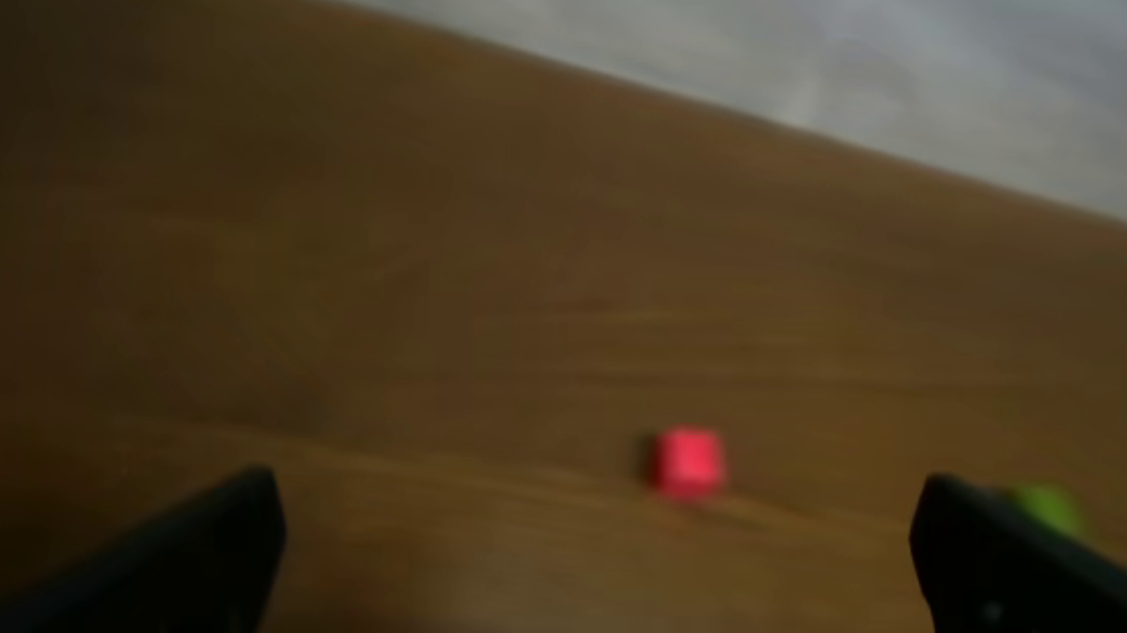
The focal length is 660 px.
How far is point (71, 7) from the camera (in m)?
0.455
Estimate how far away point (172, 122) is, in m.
0.409
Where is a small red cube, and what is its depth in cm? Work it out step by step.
Pixel: (690, 458)
Edges: (689, 427), (689, 500)
Size in pixels = 500 - 427 = 73 px
Actual size: about 3.7 cm
Distance from the camera = focal length * actual size / size in pixels = 660 * 3.7 / 73 = 33.5 cm
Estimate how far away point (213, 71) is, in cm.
45.3
